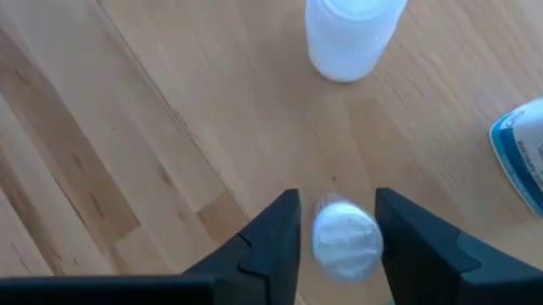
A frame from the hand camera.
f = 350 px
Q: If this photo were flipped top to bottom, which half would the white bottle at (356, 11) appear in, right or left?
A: Right.
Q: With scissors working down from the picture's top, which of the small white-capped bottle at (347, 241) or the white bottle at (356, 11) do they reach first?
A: The white bottle.
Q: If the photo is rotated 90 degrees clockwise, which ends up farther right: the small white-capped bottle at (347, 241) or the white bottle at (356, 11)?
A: The white bottle.
